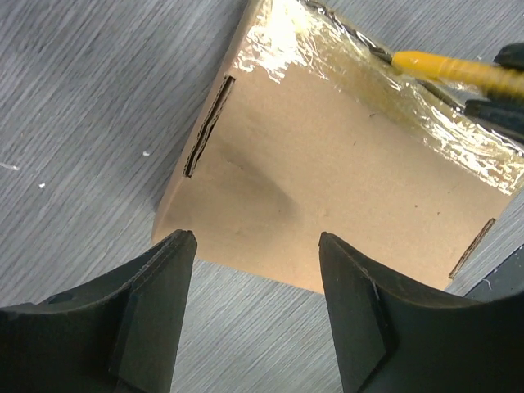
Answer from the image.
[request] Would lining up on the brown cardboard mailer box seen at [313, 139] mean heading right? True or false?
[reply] True.
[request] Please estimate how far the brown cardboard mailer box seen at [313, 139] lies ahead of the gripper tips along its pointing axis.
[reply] 4.1 centimeters.
